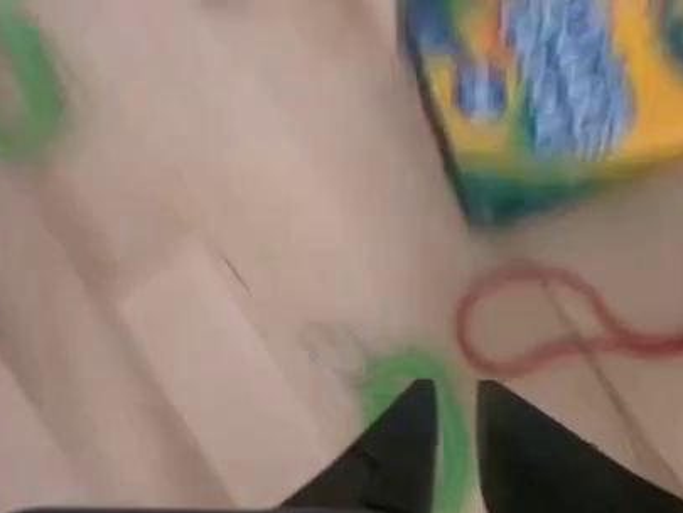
Operator: gripper to the yellow crayon box at pixel (582, 90): go left or go right?
Robot: It's right for the yellow crayon box at pixel (582, 90).
Operator: From the camera, how far is the yellow crayon box at pixel (582, 90) (inches)?
Robot: Roughly 5.8 inches.
Operator: How much do I need to move up or down, in my own frame, to center the gripper on the yellow crayon box at pixel (582, 90) (inches)?
Robot: Should be 2.3 inches up.
